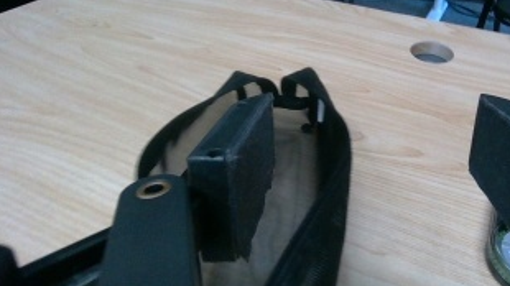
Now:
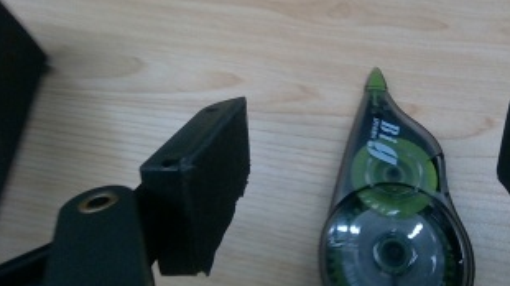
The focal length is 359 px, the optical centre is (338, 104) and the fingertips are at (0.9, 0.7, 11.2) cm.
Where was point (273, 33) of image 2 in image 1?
[438, 130]
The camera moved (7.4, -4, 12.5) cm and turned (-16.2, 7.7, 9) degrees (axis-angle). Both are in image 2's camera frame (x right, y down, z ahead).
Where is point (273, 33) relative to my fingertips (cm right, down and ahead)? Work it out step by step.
Same point in image 1: (438, 130)
Lens distortion: small
Without the rotation = (438, 130) rotated by (16.2, -7.7, -9) degrees = (384, 16)
Disparity in x = 384 - 273 = 111 px
Pixels from centre = 384 - 338 = 46 px
Depth = (focal length × move right - pixels from centre × move ahead) / disparity = (359 × 7.4 - 46 × 12.5) / 111 = (2656.6 - 575) / 111 = 2081.6 / 111 = 18.8 cm
Right of the camera = (x - centre x) × depth / focal length = (273 - 338) × 18.8 / 359 = -3.4 cm
Down from the camera = (y - centre y) × depth / focal length = (33 - 104) × 18.8 / 359 = -3.7 cm
Offset = (right, down, depth) - fingertips = (-3.4, -3.7, 18.8) - (0.9, 0.7, 11.2) = (-4.3, -4.4, 7.6) cm
Between the fingers? no
